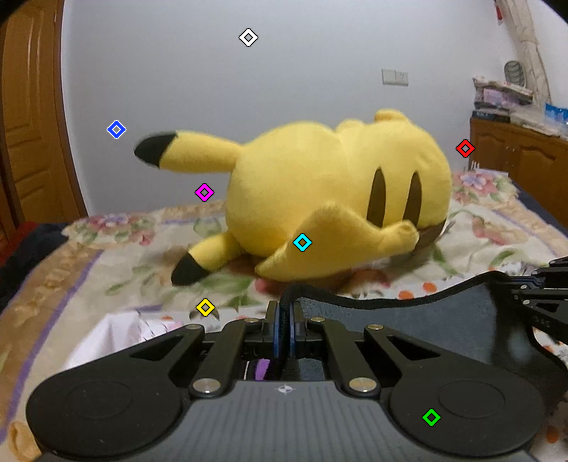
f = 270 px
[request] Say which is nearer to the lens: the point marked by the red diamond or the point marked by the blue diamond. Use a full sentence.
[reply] Of the point marked by the red diamond and the point marked by the blue diamond, nearest the camera position is the point marked by the blue diamond.
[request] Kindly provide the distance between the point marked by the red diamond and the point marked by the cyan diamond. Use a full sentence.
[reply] As the crow flies, the point marked by the red diamond to the point marked by the cyan diamond is 176.3 cm.
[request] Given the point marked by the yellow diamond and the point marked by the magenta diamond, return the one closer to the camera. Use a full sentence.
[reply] In this photo, of the point marked by the yellow diamond and the point marked by the magenta diamond, the one closer to the camera is the point marked by the yellow diamond.
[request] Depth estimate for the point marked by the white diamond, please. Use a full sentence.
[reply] Along the camera's viewing axis, the point marked by the white diamond is 105.7 cm out.
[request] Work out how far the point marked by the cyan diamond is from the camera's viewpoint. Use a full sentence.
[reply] In camera coordinates, the point marked by the cyan diamond has a depth of 30.3 cm.
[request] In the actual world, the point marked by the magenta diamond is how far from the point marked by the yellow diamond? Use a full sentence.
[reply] The distance from the point marked by the magenta diamond to the point marked by the yellow diamond is 122.3 cm.
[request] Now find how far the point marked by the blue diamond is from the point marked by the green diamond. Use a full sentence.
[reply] Between the point marked by the green diamond and the point marked by the blue diamond, the distance is 169.9 cm.
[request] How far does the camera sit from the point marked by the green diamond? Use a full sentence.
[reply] The camera is separated from the point marked by the green diamond by 4.3 cm.
